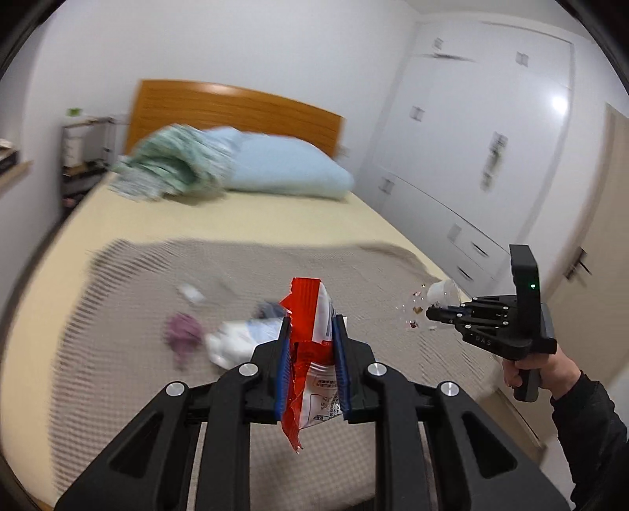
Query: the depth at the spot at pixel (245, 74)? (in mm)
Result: 1353
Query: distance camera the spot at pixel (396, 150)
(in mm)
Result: 1988
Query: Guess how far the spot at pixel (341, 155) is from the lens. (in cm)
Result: 218.2
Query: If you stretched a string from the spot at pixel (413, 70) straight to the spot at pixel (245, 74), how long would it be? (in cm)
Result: 157.3
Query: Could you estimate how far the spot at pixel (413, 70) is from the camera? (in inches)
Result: 64.1
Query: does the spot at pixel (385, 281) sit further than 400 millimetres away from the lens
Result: yes
